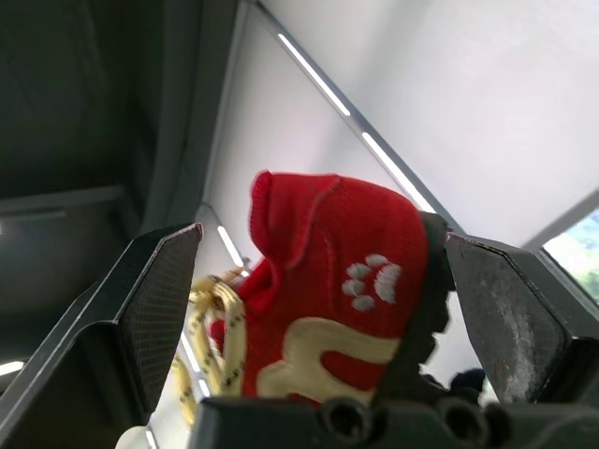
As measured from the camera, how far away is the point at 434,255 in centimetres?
11.8

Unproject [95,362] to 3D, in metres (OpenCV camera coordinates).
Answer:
(-0.035, 0.024, 0.061)

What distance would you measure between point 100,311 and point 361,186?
0.086 m

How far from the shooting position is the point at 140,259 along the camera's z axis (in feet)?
0.245

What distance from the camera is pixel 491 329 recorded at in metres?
0.081

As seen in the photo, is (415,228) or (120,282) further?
(415,228)

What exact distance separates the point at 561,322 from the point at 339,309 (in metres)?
0.068

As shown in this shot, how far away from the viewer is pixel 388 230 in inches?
4.66

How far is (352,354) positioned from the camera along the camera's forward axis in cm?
12.3

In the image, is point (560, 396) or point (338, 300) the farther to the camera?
point (338, 300)

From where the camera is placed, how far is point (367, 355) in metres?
0.123

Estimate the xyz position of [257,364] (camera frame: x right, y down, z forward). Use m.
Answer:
(-0.015, 0.049, 0.126)

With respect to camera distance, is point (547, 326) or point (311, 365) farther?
point (311, 365)

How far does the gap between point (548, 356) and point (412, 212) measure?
65 mm

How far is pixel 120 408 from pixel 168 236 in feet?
0.120

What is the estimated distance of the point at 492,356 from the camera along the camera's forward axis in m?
0.081

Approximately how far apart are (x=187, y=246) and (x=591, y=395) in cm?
8.8

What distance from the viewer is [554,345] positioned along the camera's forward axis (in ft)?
0.204

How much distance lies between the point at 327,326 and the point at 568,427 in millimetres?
82

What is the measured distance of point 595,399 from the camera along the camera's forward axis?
0.201ft

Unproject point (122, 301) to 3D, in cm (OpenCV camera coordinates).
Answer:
(-3.2, 1.4, 6.4)
